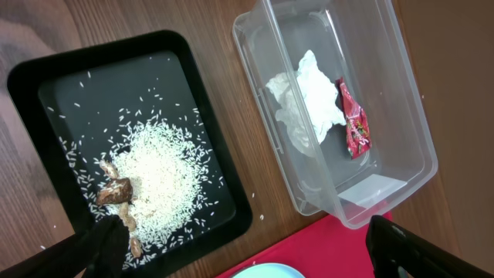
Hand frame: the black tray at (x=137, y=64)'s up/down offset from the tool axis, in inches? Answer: 0.7 inches up in the tool frame.
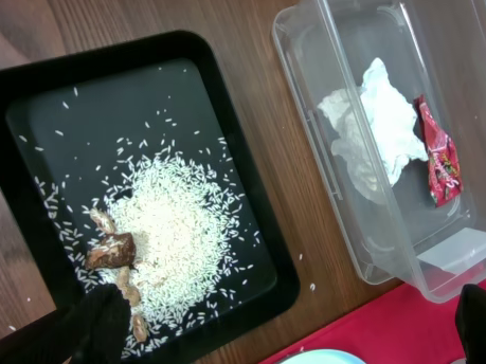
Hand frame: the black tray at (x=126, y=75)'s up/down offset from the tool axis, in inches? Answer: 0.8 inches up in the tool frame.
